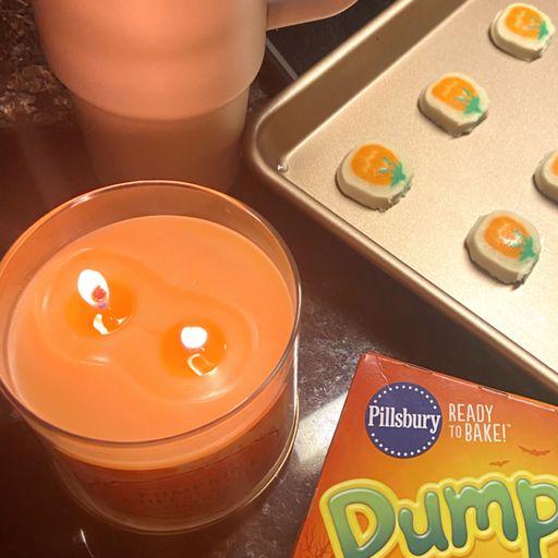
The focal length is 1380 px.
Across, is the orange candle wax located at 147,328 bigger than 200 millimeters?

No

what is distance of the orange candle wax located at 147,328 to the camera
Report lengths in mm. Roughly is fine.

464 millimeters

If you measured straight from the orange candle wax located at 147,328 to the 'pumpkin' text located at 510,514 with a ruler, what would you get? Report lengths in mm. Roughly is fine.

142 millimeters

